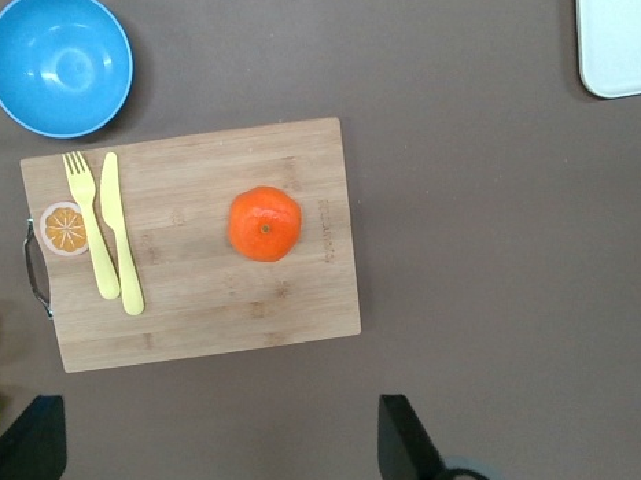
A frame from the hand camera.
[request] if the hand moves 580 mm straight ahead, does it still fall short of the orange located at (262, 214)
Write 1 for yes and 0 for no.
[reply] 0
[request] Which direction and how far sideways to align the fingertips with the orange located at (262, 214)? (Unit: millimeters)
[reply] Right: 15 mm
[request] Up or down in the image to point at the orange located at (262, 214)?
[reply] Up
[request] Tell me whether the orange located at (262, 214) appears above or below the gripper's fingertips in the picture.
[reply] Above
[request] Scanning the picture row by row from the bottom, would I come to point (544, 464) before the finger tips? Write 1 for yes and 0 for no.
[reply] 1
